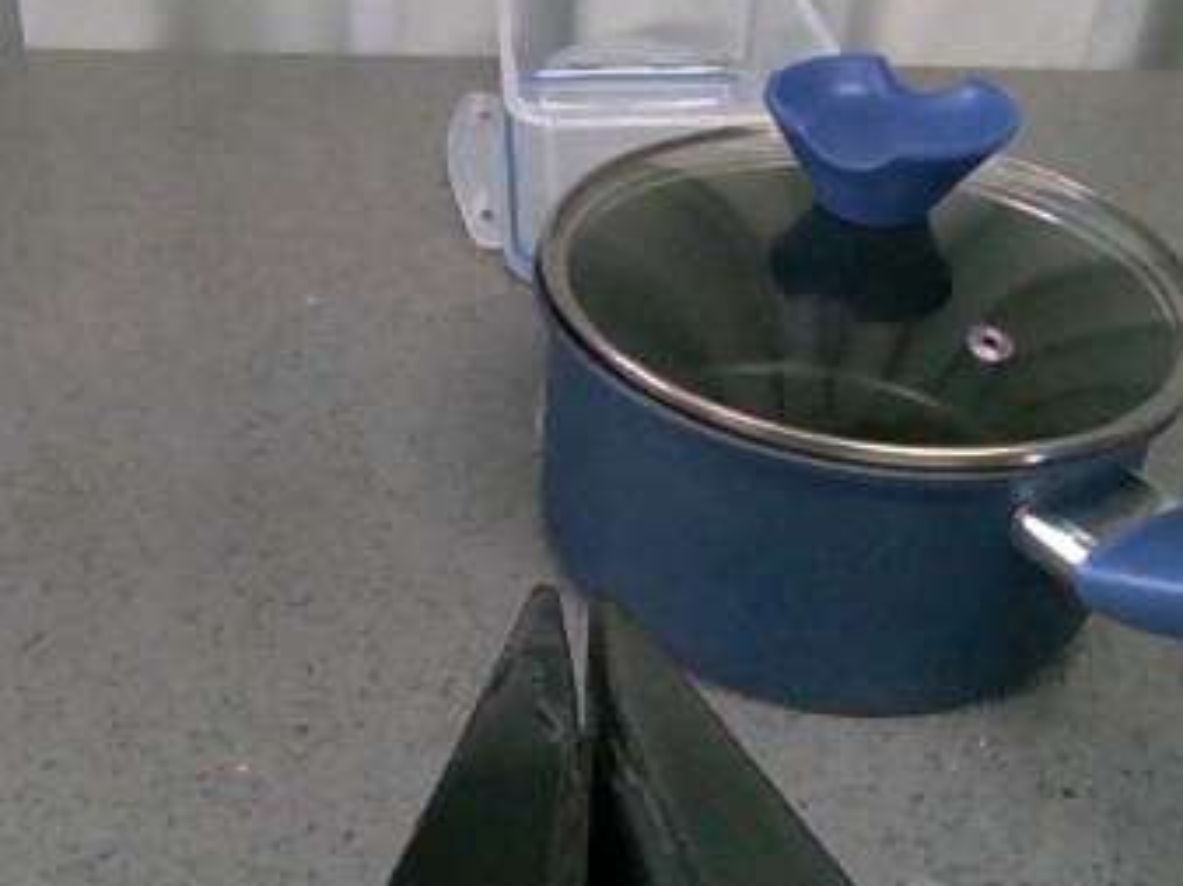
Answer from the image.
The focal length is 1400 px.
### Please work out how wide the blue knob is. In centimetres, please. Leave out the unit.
5.0

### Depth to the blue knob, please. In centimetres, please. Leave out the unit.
34.0

